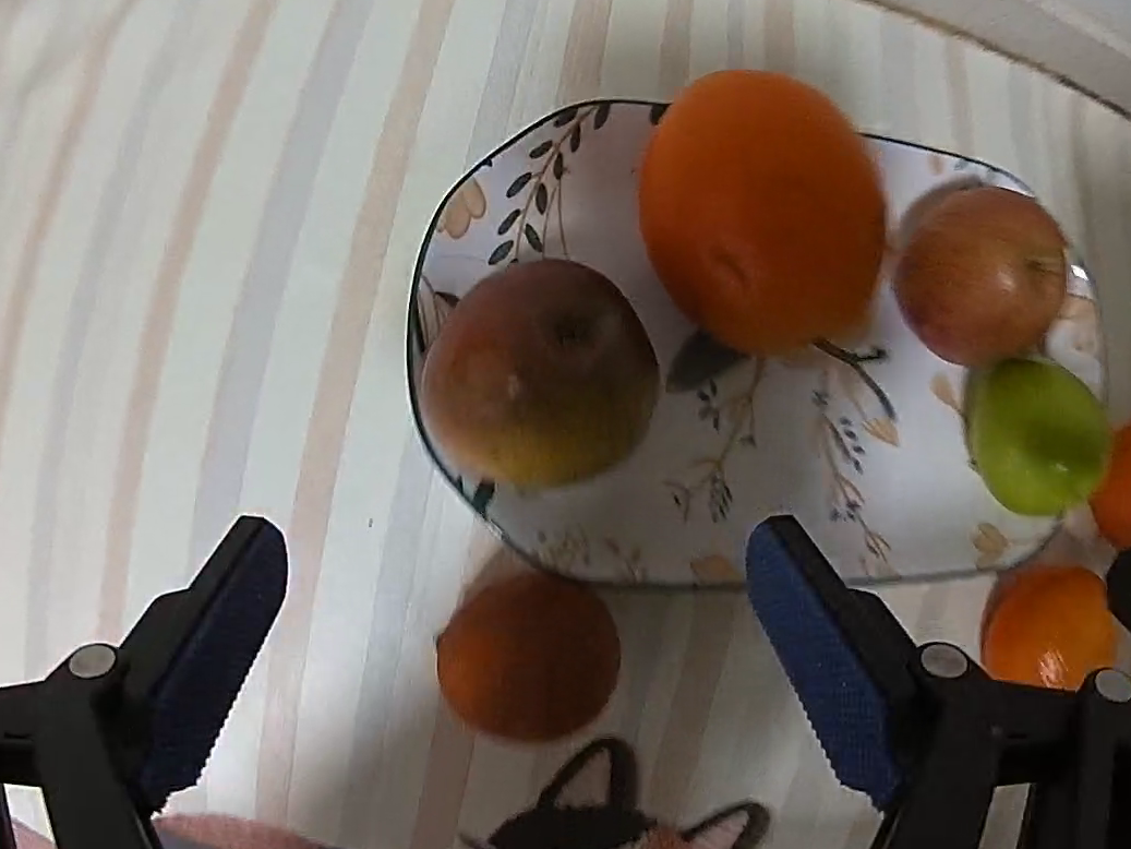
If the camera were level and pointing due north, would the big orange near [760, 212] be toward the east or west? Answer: East.
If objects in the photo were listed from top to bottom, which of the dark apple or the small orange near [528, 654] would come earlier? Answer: The dark apple.
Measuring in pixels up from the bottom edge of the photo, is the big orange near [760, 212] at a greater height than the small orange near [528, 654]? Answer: Yes.
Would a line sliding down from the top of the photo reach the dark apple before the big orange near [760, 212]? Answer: No.
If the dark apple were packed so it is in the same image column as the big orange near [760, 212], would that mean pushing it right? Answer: Yes.
